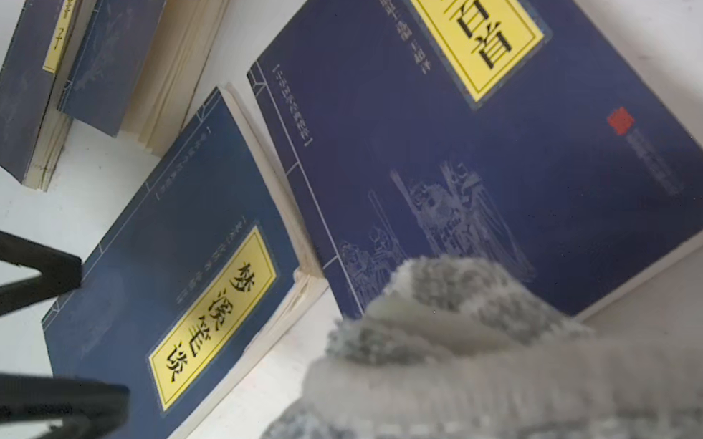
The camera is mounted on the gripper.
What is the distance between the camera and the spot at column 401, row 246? Around 0.186 m.
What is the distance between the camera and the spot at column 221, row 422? Around 0.227 m.
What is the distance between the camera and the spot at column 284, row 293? Around 0.209 m.
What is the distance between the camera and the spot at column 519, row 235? Around 0.161 m.
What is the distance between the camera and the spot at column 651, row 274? Around 0.138 m.
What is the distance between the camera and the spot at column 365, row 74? Around 0.216 m.
